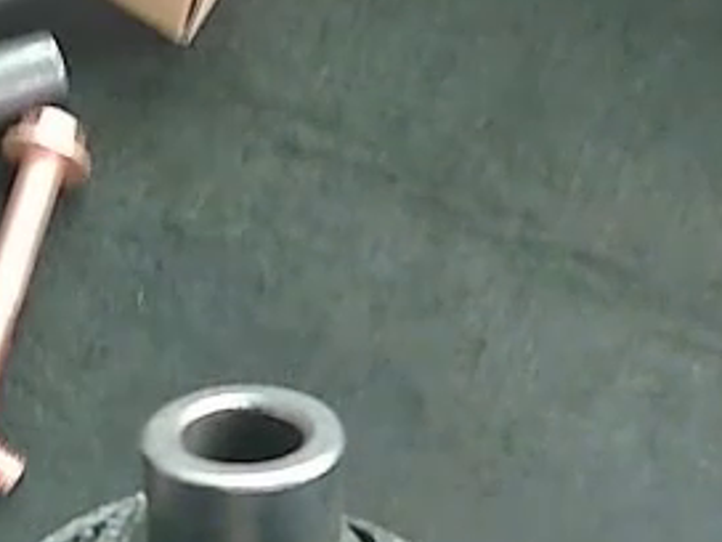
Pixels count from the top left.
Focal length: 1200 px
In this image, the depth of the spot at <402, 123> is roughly 0.34 m.
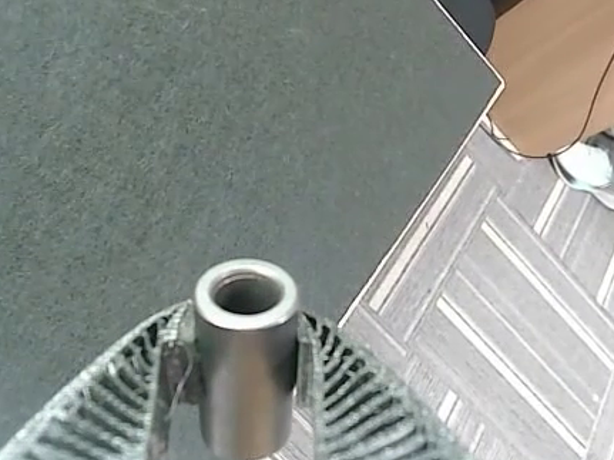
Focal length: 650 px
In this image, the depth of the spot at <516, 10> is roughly 1.59 m.
